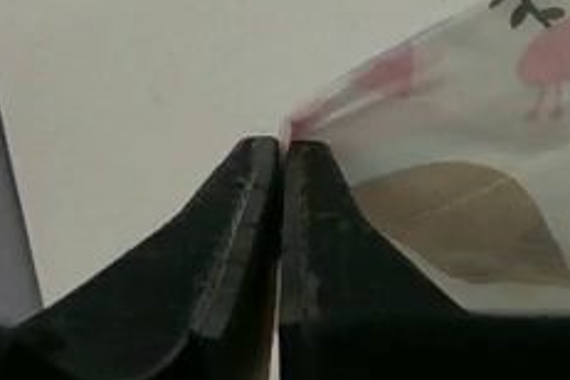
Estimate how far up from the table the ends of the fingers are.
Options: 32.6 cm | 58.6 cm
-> 32.6 cm
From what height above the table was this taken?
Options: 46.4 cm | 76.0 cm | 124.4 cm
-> 46.4 cm
